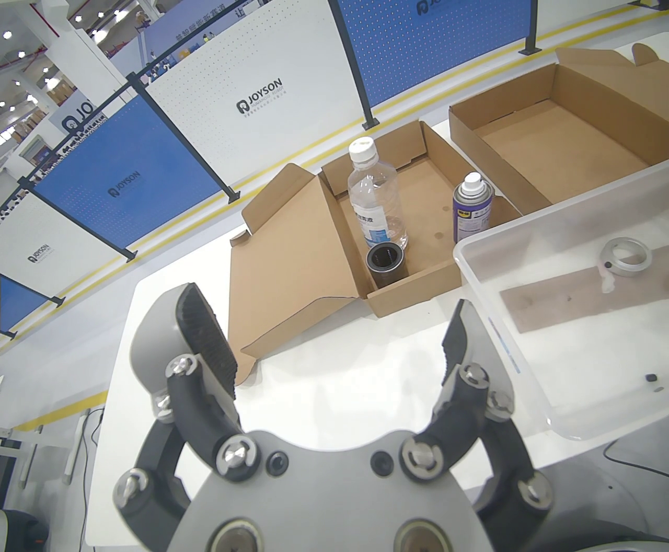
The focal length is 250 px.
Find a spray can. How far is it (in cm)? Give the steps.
Pixel: (472, 198)
Edges: (453, 206), (491, 208)
Apparent span = sqrt((491 - 453)**2 + (208 - 206)**2) = 38 px
True span ~ 4.3 cm
Distance from the camera = focal length * true span / apparent span = 250 * 4.3 / 38 = 28.3 cm
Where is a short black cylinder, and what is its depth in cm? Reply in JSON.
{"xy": [387, 265], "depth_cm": 35.2}
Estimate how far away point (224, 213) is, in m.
2.48
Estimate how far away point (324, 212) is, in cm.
43.5
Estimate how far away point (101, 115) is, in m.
1.81
